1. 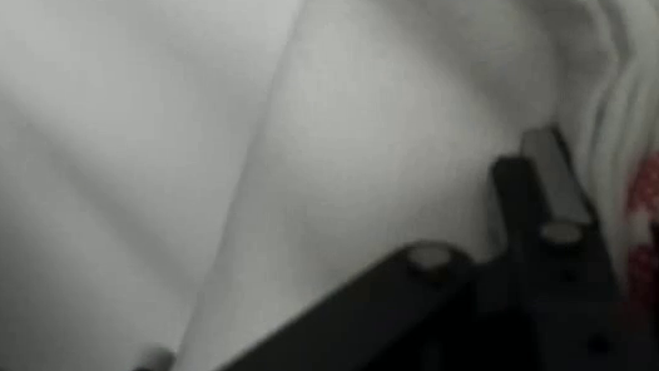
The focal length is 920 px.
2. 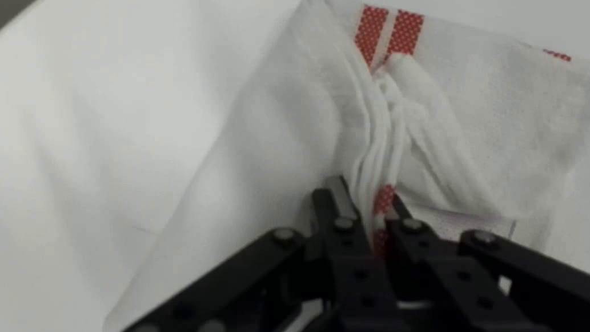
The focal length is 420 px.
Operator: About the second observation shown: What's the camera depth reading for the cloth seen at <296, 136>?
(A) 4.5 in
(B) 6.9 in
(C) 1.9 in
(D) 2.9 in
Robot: B
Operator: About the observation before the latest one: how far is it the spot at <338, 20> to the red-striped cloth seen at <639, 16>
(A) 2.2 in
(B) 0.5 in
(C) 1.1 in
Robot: A
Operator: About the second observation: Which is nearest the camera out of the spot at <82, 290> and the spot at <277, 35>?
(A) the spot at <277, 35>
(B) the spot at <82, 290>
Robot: A
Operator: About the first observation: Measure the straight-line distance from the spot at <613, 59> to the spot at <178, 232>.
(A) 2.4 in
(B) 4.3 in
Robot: B
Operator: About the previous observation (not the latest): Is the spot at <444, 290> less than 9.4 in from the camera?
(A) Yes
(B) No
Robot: A
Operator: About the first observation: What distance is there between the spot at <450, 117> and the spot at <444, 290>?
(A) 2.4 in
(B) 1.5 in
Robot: A
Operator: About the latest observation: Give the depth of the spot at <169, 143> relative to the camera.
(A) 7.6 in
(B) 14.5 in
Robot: A
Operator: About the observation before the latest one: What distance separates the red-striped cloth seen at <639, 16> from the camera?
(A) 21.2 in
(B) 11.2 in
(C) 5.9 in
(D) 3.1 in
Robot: C
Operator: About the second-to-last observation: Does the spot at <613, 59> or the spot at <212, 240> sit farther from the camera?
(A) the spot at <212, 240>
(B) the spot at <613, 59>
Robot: A
